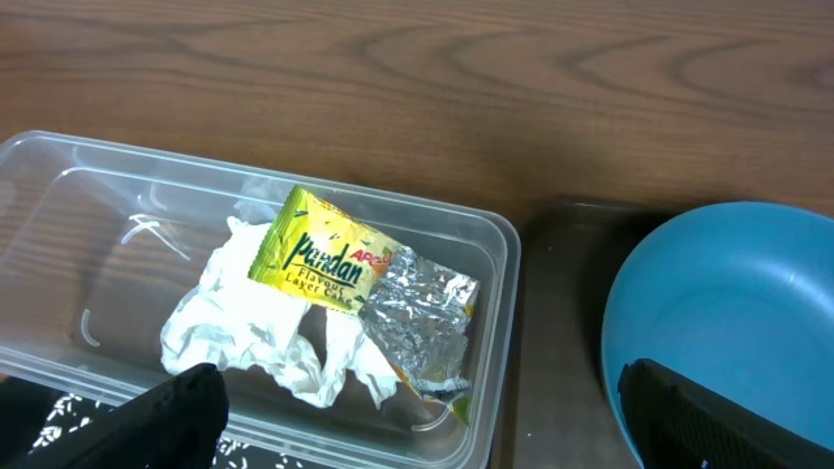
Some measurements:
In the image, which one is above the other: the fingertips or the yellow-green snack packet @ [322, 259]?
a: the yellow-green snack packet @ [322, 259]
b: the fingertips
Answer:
a: the yellow-green snack packet @ [322, 259]
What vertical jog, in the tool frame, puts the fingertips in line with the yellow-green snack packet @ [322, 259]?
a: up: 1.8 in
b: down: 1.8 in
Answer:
b: down: 1.8 in
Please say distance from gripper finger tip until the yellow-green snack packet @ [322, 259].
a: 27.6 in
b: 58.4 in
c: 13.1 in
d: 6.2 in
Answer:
d: 6.2 in
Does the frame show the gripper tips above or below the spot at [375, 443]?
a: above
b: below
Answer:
a: above
